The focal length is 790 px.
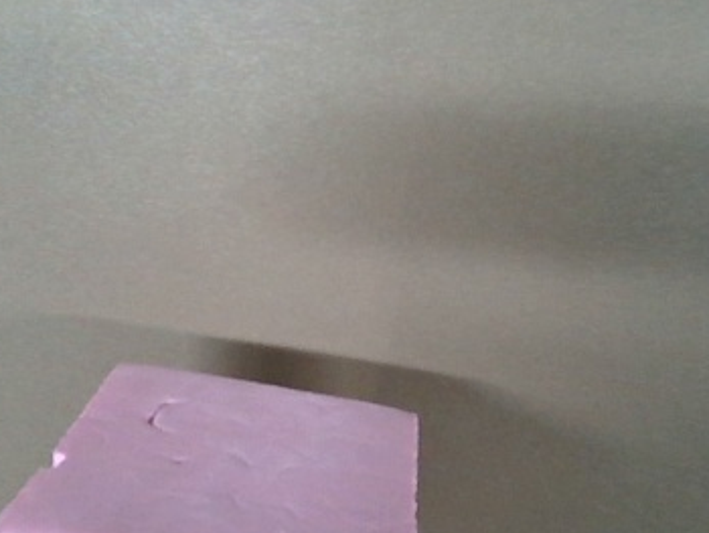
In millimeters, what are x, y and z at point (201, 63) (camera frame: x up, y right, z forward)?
(47, -36, 185)

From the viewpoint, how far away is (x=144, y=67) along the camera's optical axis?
186mm

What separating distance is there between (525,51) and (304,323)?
79 millimetres

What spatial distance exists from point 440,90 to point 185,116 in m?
0.059

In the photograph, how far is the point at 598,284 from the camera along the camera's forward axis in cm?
18.7

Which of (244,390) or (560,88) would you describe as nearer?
(244,390)

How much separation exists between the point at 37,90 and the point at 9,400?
8.4 centimetres

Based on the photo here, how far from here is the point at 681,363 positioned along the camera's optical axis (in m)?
0.189

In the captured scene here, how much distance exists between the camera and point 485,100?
18.2cm

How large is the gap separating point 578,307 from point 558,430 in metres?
0.031

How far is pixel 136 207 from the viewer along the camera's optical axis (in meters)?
0.193

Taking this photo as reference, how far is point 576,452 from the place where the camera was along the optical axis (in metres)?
0.196

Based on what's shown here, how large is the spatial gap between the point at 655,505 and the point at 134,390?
0.431 feet

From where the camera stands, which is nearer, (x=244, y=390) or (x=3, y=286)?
(x=244, y=390)

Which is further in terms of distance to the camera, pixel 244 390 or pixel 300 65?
pixel 300 65

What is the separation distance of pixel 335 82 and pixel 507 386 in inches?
3.25

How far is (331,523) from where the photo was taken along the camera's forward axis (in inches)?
4.61

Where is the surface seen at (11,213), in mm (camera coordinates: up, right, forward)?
(14, -88, 196)

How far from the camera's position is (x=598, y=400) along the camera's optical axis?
0.193 metres

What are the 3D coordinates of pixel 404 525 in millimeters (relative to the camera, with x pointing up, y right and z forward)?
(-40, 8, 120)

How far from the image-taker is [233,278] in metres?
0.194
